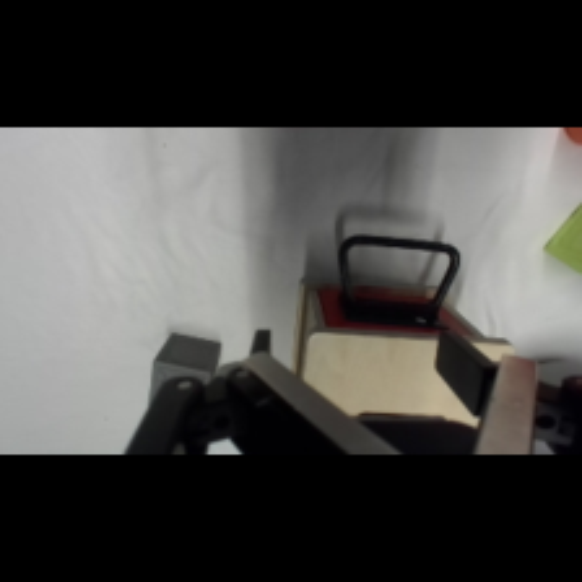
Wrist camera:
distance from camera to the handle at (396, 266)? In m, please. 0.321
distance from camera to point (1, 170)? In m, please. 0.279
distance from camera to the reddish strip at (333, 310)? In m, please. 0.273
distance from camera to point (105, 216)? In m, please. 0.296
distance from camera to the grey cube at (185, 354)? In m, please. 0.318
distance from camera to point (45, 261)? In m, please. 0.312
